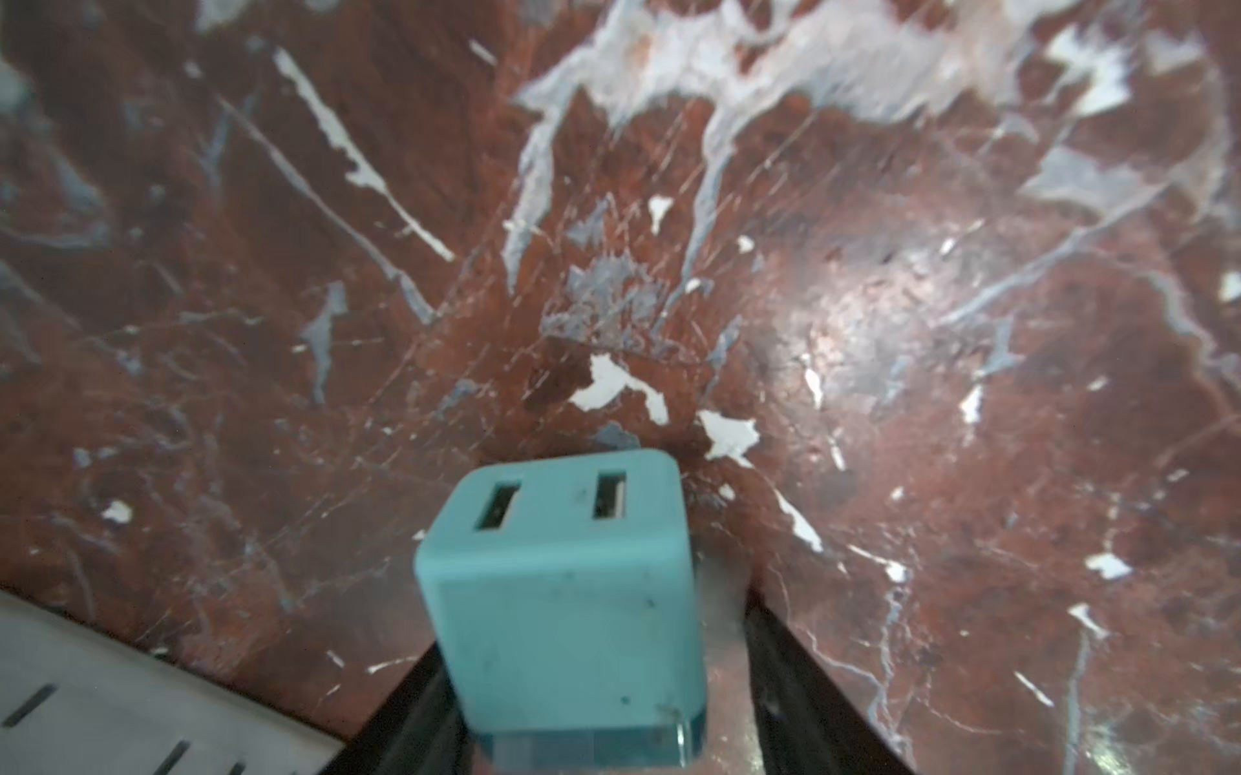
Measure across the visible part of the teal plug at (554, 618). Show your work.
Physical span ≈ 3.9 cm
Opposite edges: (435, 633), (699, 602)
Span in the image = √((699 − 435)² + (633 − 602)²) = 266 px
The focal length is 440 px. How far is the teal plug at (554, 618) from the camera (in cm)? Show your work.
Distance = focal length × physical span / span in the image = 440 × 3.9 / 266 = 6.5 cm
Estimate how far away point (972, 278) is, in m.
0.066
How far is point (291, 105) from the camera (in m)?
0.061
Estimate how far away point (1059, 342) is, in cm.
7.0
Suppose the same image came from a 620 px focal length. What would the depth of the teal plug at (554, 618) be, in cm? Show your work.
Distance = focal length × physical span / span in the image = 620 × 3.9 / 266 = 9.1 cm
